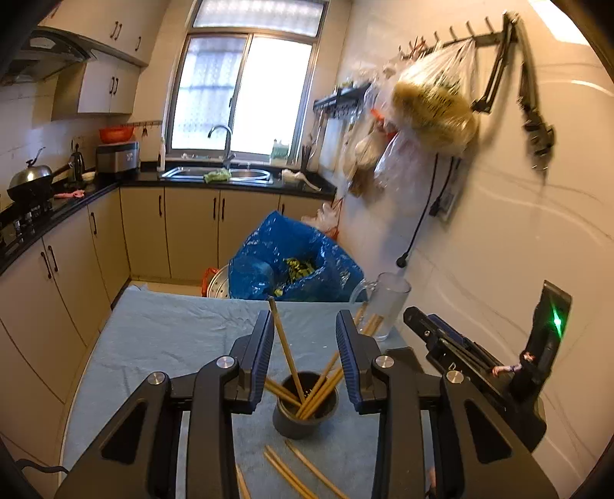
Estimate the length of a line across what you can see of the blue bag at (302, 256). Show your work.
Physical size ≈ 40.7 cm
Edge pixels: (236, 254), (352, 259)
Size in pixels = sqrt((352 - 236)^2 + (259 - 254)^2) = 116 px
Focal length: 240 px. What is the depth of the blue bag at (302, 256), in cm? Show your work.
Distance from the camera = focal length * physical size / size in pixels = 240 * 40.7 / 116 = 84.2 cm
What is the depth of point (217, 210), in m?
1.366
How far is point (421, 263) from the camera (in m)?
0.667
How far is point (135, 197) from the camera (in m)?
1.192
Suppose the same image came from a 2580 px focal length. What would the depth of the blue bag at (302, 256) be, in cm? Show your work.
Distance from the camera = focal length * physical size / size in pixels = 2580 * 40.7 / 116 = 905.2 cm
